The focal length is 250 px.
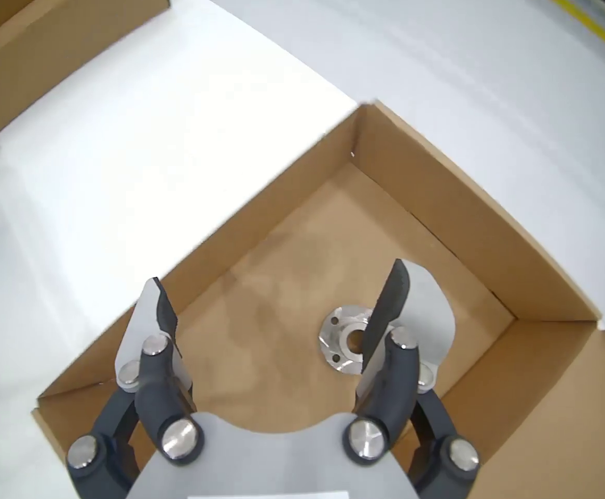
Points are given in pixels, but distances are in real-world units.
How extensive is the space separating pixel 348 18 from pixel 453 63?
423 millimetres

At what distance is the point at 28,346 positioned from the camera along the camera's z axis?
208 mm

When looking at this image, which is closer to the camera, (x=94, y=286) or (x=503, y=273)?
(x=503, y=273)

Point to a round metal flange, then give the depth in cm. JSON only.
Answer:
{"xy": [341, 342], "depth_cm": 19.5}

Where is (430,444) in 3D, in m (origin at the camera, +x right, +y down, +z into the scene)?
(0.039, 0.060, 0.076)

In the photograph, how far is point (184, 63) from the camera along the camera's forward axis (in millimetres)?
262

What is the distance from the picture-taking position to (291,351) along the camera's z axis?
0.201m

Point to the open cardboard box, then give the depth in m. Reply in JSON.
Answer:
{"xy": [478, 206], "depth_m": 0.166}

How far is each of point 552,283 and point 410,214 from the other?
0.103 meters

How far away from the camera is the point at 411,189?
0.654 ft

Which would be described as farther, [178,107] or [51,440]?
[178,107]

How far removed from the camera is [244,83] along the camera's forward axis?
10.01 inches

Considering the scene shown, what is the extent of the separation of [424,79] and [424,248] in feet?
3.043

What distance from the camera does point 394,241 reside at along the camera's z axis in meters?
0.214

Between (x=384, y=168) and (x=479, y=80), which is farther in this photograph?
(x=479, y=80)

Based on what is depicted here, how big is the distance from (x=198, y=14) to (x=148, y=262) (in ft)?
0.970

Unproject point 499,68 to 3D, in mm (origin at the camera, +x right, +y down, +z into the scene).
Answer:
(684, -626, 848)

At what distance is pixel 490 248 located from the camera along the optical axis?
0.586 ft

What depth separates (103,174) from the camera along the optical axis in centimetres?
23.9
